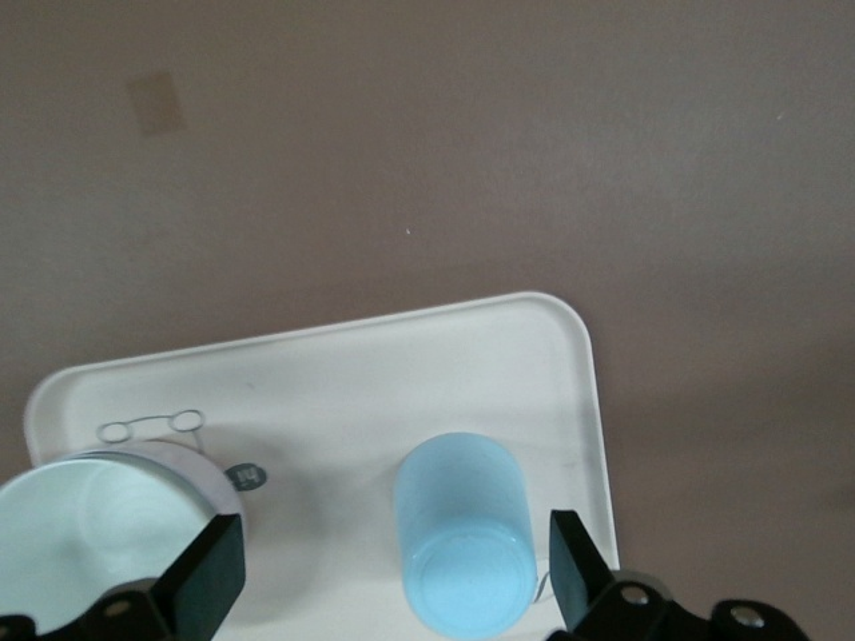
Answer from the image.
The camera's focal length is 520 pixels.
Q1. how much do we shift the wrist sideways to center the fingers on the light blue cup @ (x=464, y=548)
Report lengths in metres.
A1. Right: 0.023m

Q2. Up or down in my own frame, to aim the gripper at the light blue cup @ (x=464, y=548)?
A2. Down

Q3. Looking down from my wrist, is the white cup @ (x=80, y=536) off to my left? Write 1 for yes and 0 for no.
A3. 1

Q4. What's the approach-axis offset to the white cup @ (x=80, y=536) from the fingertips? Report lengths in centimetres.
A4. 10.5cm

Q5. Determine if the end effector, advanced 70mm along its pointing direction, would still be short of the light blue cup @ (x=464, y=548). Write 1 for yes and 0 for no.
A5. 0

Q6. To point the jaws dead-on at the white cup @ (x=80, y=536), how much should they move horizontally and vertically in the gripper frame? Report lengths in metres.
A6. Left: 0.178m, down: 0.060m

